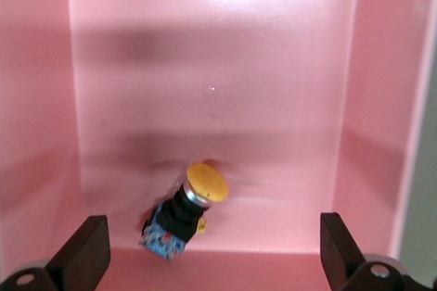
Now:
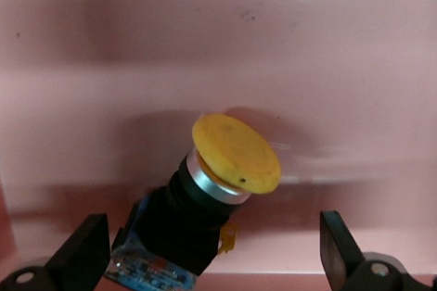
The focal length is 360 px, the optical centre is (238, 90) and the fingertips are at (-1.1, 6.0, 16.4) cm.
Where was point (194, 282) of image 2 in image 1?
[184, 247]
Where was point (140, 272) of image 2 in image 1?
[157, 241]
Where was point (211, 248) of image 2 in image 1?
[193, 229]
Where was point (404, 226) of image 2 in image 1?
[299, 226]
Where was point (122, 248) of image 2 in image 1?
[149, 228]
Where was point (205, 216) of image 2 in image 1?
[190, 213]
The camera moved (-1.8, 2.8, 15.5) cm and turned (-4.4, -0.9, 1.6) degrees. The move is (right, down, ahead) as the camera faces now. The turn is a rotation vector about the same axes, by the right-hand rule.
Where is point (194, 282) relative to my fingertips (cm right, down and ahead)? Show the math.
In image 1: (184, 247)
Lens distortion: small
Without the rotation = (184, 247) rotated by (4.4, 0.9, -1.6) degrees = (195, 216)
Disparity in y = 216 - 282 = -66 px
Pixels from centre = 216 - 90 = 126 px
Depth = (focal length × move down - pixels from centre × move ahead) / disparity = (360 × 2.8 - 126 × 15.5) / (-66) = (1008 - 1953) / (-66) = -945 / (-66) = 14.3 cm
Right of the camera = (x - centre x) × depth / focal length = (194 - 238) × 14.3 / 360 = -1.7 cm
Down from the camera = (y - centre y) × depth / focal length = (282 - 90) × 14.3 / 360 = 7.6 cm
Offset = (right, down, depth) - fingertips = (-1.7, 7.6, 14.3) - (-1.1, 6.0, 16.4) = (-0.6, 1.6, -2.1) cm
Would closing now pinch that exact spot? maybe
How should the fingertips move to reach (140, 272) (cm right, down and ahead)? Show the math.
In image 1: (157, 241)
Lens distortion: small
Without the rotation = (157, 241) rotated by (4.4, 0.9, -1.6) degrees = (169, 211)
Disparity in y = 211 - 272 = -61 px
Pixels from centre = 211 - 90 = 121 px
Depth = (focal length × move down - pixels from centre × move ahead) / disparity = (360 × 2.8 - 121 × 15.5) / (-61) = (1008 - 1875.5) / (-61) = -867.5 / (-61) = 14.2 cm
Right of the camera = (x - centre x) × depth / focal length = (140 - 238) × 14.2 / 360 = -3.9 cm
Down from the camera = (y - centre y) × depth / focal length = (272 - 90) × 14.2 / 360 = 7.2 cm
Offset = (right, down, depth) - fingertips = (-3.9, 7.2, 14.2) - (-1.1, 6.0, 16.4) = (-2.8, 1.2, -2.2) cm
Would closing now pinch that exact spot? maybe
